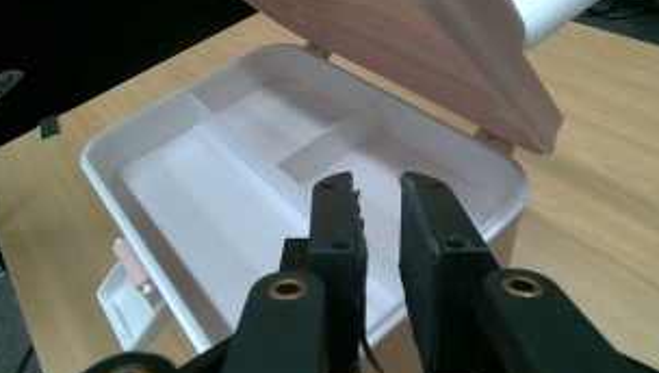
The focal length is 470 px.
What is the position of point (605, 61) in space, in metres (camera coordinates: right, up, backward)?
(0.278, 0.125, -0.462)

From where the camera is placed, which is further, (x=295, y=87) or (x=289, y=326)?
(x=295, y=87)

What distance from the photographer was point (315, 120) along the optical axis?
1.002 ft

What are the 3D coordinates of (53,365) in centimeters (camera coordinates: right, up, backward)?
(-19.4, -12.6, -33.6)

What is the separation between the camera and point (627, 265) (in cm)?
31.1

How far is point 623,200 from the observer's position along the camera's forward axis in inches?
13.64

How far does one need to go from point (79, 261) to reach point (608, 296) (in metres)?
0.402

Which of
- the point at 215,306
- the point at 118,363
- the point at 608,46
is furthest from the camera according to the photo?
the point at 608,46

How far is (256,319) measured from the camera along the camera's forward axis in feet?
0.205

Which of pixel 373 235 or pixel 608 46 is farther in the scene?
pixel 608 46

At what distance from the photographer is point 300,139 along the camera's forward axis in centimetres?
29.6

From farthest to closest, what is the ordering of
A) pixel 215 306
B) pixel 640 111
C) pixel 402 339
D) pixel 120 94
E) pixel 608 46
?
1. pixel 120 94
2. pixel 608 46
3. pixel 640 111
4. pixel 215 306
5. pixel 402 339

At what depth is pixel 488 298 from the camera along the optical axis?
67 mm

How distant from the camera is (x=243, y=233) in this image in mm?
250

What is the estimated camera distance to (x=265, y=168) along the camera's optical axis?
26.1 centimetres

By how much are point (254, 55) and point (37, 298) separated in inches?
10.28

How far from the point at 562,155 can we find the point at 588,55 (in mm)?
157

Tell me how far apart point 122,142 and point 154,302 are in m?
0.126

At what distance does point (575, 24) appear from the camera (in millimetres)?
516

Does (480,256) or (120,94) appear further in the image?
(120,94)

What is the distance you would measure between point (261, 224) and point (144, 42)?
77.8cm

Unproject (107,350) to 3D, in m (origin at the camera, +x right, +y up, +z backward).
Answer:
(-0.157, -0.115, -0.336)

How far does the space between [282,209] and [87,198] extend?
0.286 metres
